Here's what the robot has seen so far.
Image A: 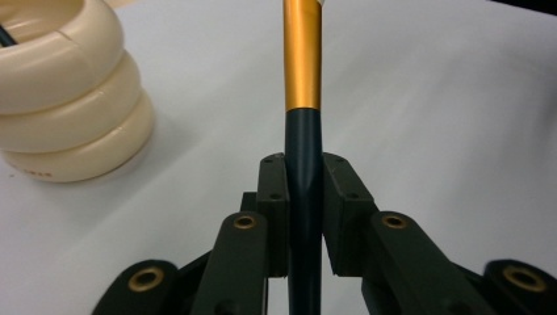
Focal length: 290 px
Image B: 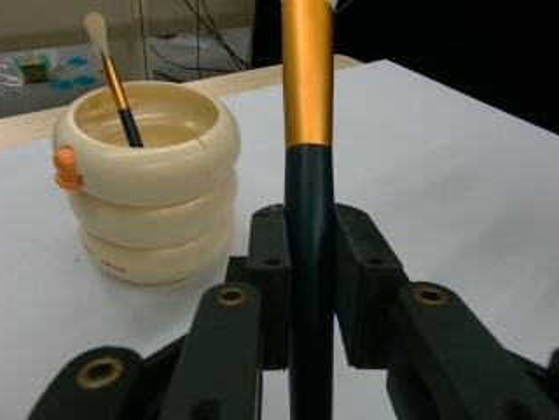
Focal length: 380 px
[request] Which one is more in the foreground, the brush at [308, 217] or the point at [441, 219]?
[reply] The brush at [308, 217]
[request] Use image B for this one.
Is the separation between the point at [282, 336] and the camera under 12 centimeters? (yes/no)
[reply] Yes
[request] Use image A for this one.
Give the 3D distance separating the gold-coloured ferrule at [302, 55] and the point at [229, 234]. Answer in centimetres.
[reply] Approximately 6.7 centimeters
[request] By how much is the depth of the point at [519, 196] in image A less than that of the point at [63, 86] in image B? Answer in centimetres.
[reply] 163.7 centimeters
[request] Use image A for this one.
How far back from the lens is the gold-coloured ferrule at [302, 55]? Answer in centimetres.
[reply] Approximately 10.0 centimeters
